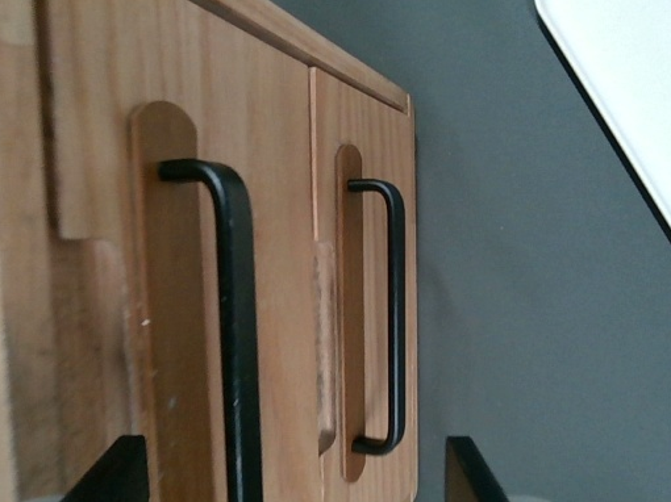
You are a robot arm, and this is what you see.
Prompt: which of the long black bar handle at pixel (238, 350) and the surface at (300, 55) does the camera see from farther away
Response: surface at (300, 55)

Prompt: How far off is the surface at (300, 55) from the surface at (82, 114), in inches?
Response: 5.7

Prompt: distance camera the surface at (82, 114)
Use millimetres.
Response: 151

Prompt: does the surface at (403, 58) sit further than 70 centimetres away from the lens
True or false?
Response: false

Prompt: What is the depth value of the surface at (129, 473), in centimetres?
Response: 12.5

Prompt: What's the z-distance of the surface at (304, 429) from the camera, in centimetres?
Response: 26.5

